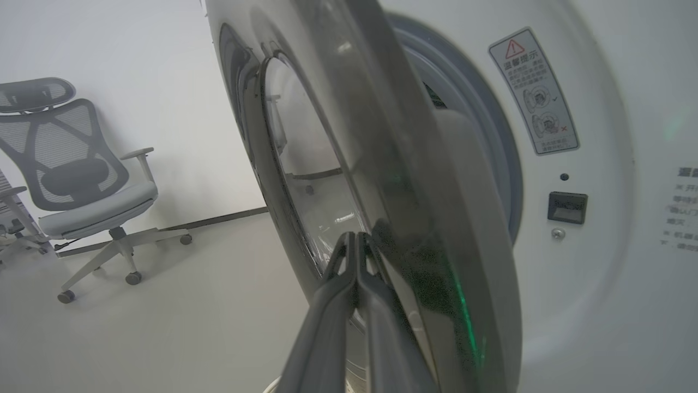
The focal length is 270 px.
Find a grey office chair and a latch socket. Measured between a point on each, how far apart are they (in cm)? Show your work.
Grey office chair: pixel (82, 180), depth ≈ 135.8 cm
Latch socket: pixel (567, 207), depth ≈ 17.5 cm
Gap in the image plane ≈ 156.0 cm
Depth gap = 135.8 - 17.5 = 118.3 cm
Total distance = √(gap in the image plane² + depth gap²) = √(156.0² + 118.3²) = 195.8 cm
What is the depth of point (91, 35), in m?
1.27
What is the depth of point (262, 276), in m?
1.02
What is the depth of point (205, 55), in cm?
132.6
